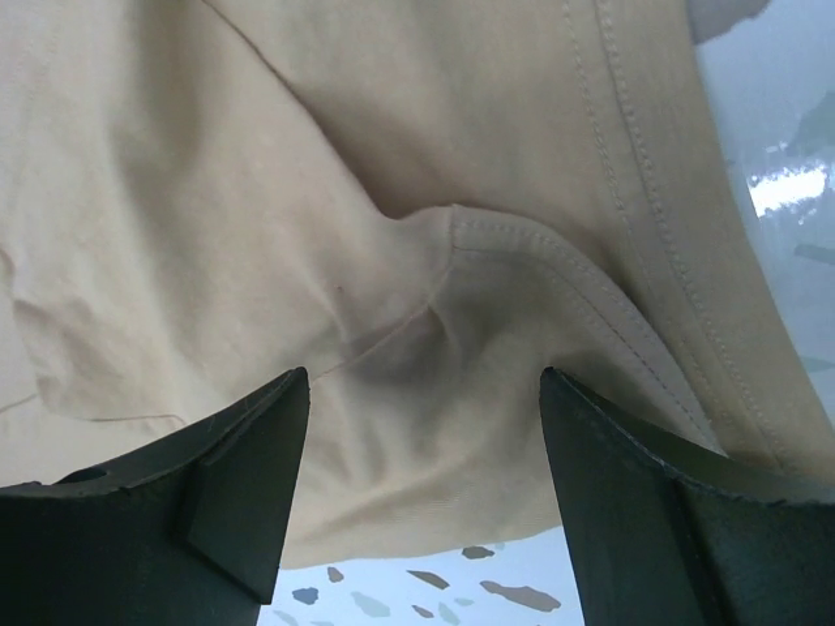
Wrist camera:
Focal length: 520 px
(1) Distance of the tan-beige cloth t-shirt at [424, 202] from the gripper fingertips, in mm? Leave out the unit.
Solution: 51
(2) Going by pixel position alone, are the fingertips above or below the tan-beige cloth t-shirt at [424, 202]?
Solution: below
